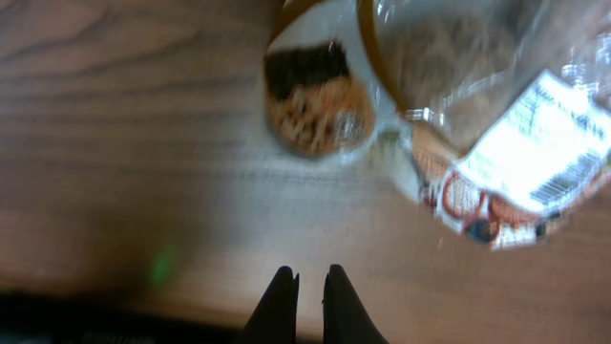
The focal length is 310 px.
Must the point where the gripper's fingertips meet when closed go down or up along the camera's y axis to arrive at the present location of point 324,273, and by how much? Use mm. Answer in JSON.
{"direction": "down", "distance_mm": 26}

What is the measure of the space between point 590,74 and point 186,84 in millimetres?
149

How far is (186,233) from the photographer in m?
0.170

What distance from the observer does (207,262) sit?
0.183m

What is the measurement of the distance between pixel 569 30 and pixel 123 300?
275 mm

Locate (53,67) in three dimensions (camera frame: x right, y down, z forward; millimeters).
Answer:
(-99, -41, 120)

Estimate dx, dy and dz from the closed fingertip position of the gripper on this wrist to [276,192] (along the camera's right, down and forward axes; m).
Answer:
(-0.014, -0.024, 0.055)

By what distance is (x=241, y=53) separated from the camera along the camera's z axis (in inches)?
4.48

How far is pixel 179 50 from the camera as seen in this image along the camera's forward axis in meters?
0.114

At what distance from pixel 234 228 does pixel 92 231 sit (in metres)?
0.083

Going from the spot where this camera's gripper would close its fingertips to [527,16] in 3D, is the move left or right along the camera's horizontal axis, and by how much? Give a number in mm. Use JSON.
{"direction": "right", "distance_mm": 73}

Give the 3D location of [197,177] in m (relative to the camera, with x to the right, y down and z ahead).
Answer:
(-0.052, 0.002, 0.148)

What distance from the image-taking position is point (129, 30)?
0.363 ft

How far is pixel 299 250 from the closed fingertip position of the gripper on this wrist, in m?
0.079

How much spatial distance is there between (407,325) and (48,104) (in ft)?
0.776

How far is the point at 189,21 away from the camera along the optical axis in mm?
108

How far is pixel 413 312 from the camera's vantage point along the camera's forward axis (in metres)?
0.203

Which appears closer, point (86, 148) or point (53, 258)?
point (86, 148)

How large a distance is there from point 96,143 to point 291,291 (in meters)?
0.119

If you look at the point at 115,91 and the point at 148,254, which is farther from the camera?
the point at 148,254

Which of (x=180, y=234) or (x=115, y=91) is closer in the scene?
(x=115, y=91)

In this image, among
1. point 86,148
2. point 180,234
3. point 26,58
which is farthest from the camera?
point 180,234

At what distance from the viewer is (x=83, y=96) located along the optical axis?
12.6cm

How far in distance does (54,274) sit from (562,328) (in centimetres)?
33.5

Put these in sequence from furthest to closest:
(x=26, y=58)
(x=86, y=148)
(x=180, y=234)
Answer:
(x=180, y=234) → (x=86, y=148) → (x=26, y=58)

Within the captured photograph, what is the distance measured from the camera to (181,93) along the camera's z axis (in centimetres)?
12.3

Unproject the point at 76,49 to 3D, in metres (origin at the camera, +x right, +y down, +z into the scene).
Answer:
(-0.086, -0.046, 0.115)
